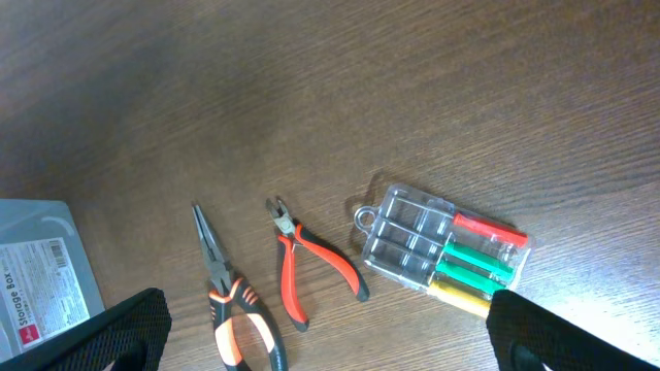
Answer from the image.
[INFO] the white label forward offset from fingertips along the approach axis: 13.3 cm
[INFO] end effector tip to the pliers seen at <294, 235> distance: 19.0 cm
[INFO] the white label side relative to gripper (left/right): left
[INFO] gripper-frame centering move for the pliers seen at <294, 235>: left by 2.9 cm; down by 8.5 cm
